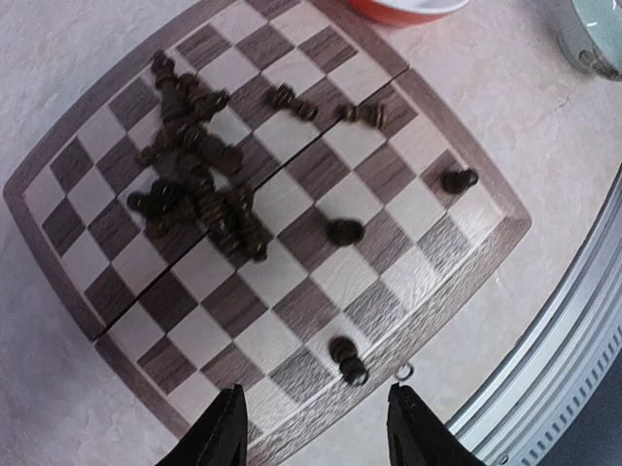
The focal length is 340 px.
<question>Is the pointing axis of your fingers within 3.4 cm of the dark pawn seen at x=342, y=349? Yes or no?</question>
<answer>no</answer>
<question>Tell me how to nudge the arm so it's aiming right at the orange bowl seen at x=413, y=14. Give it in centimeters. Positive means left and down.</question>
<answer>[-7, -13]</answer>
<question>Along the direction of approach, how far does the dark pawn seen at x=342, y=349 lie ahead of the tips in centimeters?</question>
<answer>8</answer>
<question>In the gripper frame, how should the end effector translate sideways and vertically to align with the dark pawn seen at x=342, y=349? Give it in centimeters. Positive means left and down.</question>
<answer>[-2, 6]</answer>
